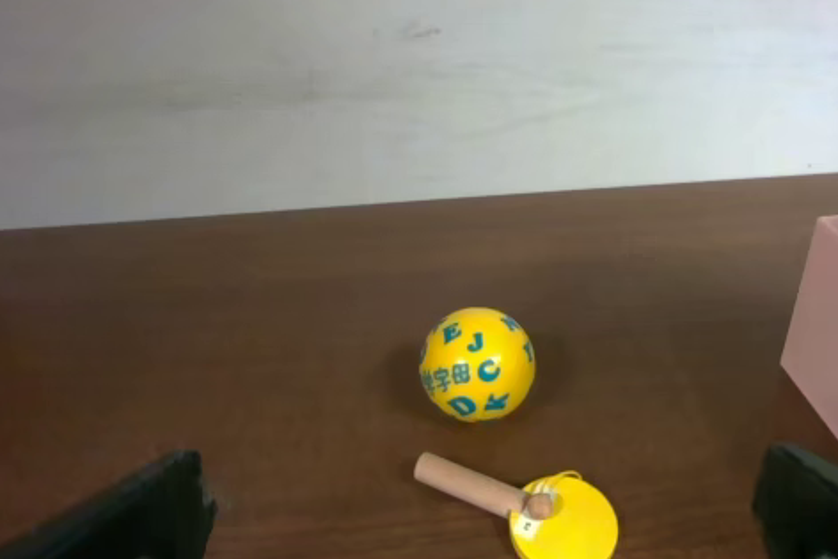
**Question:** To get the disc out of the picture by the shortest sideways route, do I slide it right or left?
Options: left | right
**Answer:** right

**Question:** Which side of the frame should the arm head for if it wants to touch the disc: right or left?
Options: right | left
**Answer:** right

